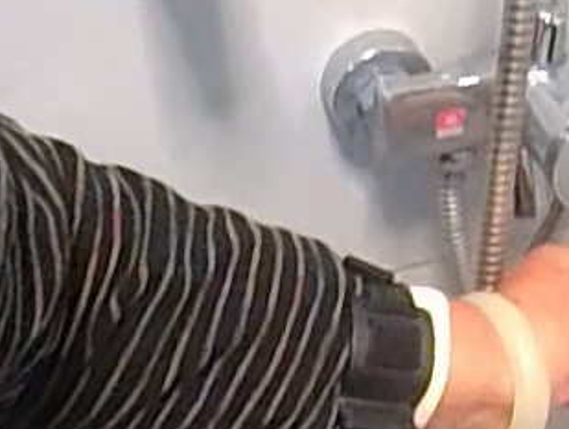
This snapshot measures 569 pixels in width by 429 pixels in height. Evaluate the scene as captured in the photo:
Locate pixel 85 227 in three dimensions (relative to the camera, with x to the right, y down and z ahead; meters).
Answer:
(-0.068, 0.004, 0.365)

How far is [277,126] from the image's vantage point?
56.1 centimetres

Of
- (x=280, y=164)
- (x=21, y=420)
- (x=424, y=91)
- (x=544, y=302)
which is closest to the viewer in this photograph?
(x=21, y=420)

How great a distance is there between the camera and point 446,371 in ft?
1.34

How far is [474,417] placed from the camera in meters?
0.43

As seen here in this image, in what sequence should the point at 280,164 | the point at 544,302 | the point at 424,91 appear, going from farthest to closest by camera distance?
the point at 280,164 > the point at 424,91 > the point at 544,302

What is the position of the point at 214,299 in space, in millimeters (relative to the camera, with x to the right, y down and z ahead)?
(-25, 30, 379)

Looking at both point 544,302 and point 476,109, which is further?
point 476,109

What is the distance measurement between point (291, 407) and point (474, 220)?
220 millimetres

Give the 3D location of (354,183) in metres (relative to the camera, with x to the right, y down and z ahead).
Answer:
(0.039, -0.017, 0.578)

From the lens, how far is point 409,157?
1.818 ft

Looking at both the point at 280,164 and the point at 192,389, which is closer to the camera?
the point at 192,389

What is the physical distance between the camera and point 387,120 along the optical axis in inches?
21.26

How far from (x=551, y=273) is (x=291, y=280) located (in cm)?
12.6

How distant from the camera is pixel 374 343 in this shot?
0.40 meters

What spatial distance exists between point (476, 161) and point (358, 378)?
0.18 meters

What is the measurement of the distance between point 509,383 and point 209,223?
0.441ft

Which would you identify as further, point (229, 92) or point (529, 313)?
point (229, 92)

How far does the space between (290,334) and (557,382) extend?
0.13 meters

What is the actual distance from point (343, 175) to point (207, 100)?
3.34 inches

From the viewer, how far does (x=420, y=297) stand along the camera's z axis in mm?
427

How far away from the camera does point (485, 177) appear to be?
552 millimetres

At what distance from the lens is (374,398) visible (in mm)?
405
